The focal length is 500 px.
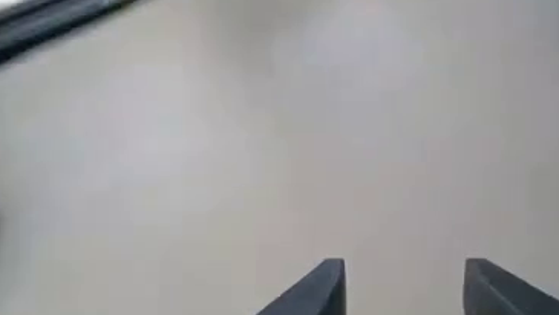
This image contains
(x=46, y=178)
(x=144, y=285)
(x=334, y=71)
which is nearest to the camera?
(x=144, y=285)

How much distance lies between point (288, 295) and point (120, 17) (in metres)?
0.407

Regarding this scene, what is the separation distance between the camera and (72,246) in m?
0.289

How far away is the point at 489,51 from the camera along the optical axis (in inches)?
10.69

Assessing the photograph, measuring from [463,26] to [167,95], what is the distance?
0.196 metres

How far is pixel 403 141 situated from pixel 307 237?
7.1 cm

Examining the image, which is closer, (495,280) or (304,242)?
(495,280)

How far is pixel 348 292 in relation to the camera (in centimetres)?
20.7

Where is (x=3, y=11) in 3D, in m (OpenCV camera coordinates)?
(-0.238, -0.127, 0.487)

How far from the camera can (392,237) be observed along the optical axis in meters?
0.217

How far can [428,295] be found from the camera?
19.2cm

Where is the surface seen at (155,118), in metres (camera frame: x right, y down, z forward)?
(-0.078, -0.024, 0.339)

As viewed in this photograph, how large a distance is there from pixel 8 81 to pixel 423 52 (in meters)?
0.332

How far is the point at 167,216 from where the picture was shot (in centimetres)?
27.7

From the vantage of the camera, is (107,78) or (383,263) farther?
(107,78)

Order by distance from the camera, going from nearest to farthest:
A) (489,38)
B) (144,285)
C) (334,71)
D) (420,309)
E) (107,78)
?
(420,309) → (144,285) → (489,38) → (334,71) → (107,78)

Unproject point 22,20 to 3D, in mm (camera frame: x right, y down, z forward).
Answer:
(-213, -114, 464)

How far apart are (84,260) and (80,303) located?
0.026 meters

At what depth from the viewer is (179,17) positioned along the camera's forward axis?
16.20 inches

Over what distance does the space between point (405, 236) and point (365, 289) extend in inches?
1.20

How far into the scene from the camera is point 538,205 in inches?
7.86

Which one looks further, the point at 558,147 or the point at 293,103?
the point at 293,103

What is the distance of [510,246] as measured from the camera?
193 mm
